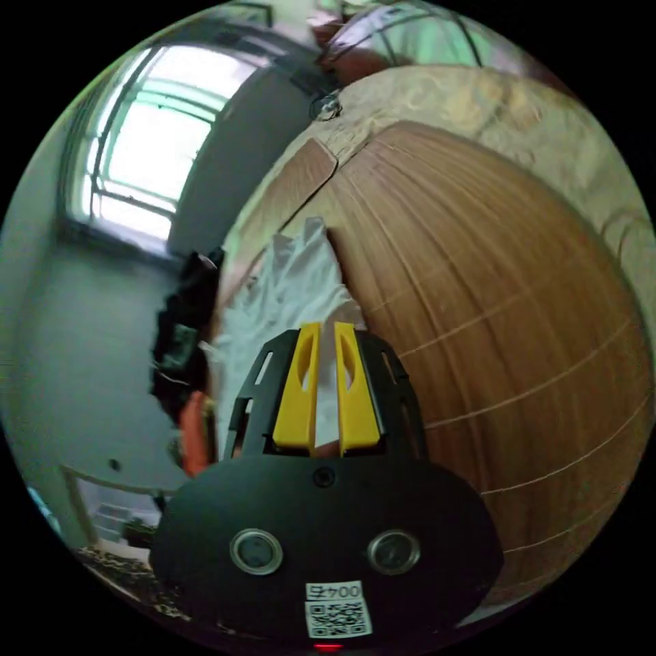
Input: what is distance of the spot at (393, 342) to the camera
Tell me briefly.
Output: Somewhere near 188 millimeters.
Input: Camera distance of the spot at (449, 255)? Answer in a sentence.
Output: The depth is 159 millimeters.
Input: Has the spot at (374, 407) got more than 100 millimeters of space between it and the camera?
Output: No
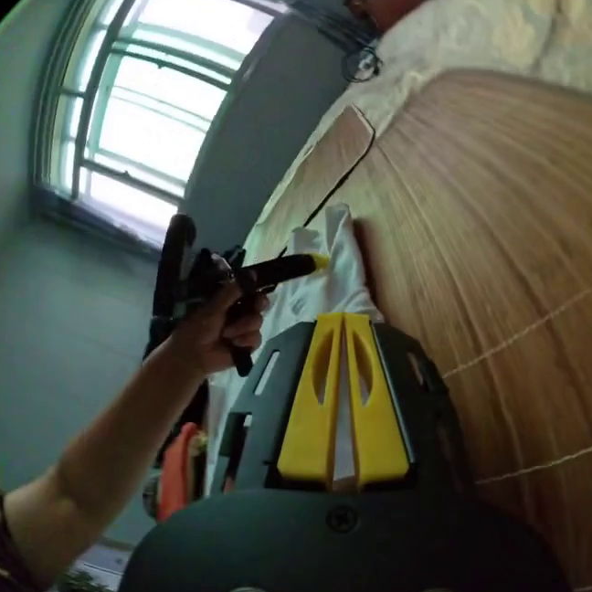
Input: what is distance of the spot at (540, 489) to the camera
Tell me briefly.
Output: Somewhere near 57 millimeters.
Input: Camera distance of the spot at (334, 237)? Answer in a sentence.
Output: The depth is 324 millimeters.
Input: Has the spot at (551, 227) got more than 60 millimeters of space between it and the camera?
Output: Yes
